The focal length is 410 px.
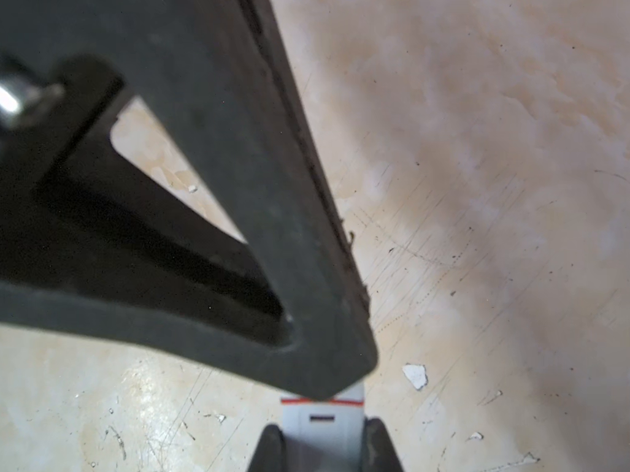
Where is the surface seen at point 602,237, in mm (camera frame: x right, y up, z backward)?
(166, 0, -238)

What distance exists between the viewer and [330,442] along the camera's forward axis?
94 mm

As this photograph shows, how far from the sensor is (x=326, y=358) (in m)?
0.07

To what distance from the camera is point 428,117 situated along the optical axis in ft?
0.86

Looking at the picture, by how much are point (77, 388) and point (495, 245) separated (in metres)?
0.25

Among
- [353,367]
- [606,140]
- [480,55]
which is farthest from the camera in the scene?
[480,55]

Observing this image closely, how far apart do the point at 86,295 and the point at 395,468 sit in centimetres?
6.4

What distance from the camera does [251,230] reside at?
0.185ft

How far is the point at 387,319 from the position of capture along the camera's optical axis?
23.6 cm

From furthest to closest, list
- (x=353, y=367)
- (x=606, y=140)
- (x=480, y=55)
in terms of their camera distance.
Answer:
(x=480, y=55) → (x=606, y=140) → (x=353, y=367)

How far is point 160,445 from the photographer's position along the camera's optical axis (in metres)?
0.23

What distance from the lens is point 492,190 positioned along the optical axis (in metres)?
0.25

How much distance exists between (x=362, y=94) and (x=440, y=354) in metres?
0.16

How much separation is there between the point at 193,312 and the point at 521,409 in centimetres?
21.2

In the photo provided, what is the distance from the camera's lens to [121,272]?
6.7 cm

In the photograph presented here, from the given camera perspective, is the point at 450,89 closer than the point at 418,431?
No

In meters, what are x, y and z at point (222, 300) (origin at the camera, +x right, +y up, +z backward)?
(-0.016, -0.010, -0.072)

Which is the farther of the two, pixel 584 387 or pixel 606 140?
pixel 606 140

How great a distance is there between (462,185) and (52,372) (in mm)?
264

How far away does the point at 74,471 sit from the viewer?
0.23m

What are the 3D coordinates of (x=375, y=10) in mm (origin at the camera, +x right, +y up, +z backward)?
(43, 151, -285)

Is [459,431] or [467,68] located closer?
[459,431]

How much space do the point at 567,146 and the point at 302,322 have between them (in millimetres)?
252
